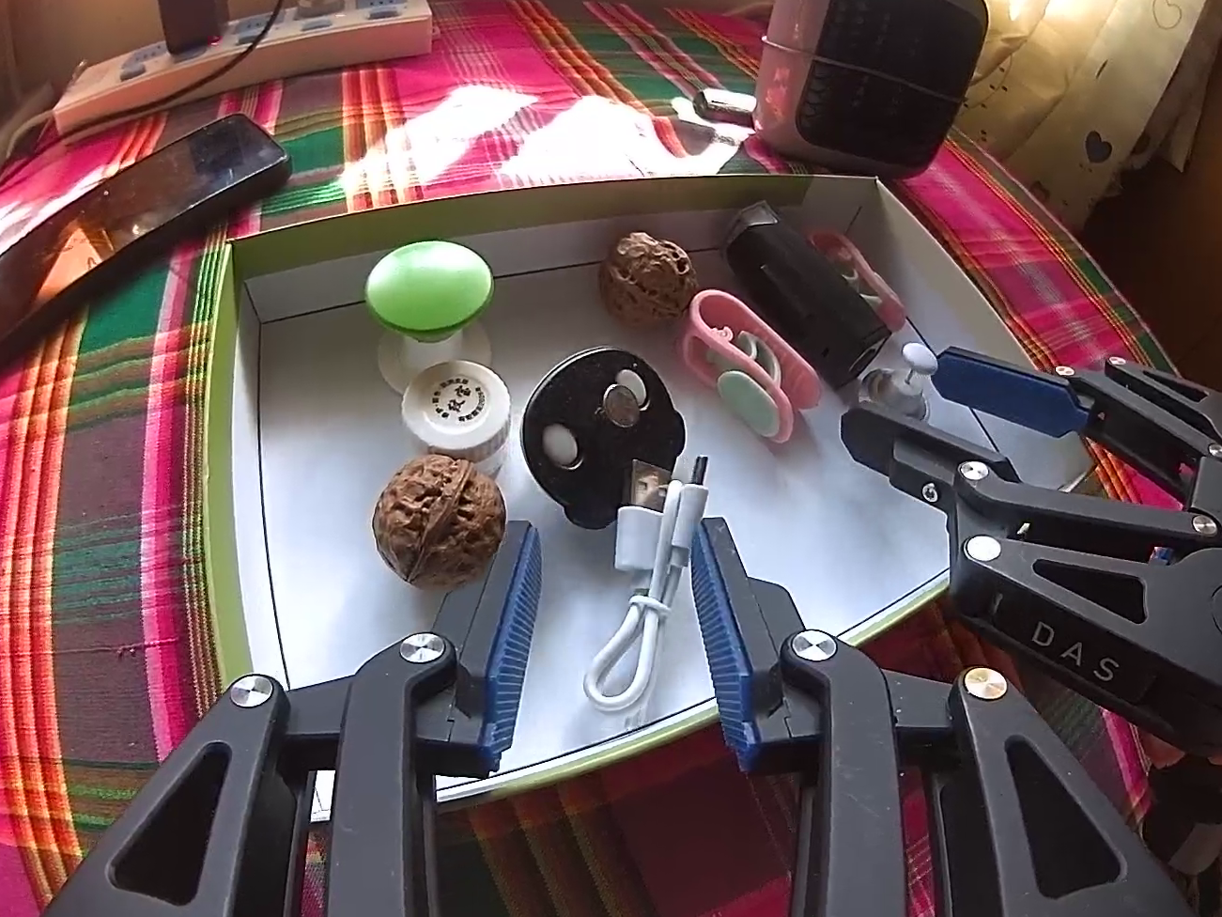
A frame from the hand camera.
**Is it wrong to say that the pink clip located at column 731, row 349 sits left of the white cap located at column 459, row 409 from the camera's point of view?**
yes

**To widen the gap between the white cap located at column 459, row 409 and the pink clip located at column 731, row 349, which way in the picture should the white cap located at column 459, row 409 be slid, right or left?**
left

